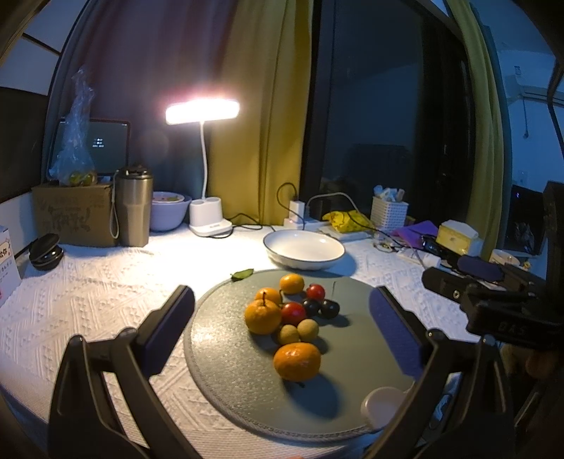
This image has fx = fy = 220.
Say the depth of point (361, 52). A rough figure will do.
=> 0.61 m
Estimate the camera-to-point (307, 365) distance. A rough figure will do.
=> 0.16 m
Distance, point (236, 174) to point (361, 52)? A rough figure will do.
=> 0.72 m
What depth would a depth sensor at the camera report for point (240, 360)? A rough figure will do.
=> 0.19 m
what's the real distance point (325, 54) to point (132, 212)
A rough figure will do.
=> 0.76 m
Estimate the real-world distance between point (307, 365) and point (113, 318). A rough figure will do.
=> 0.24 m
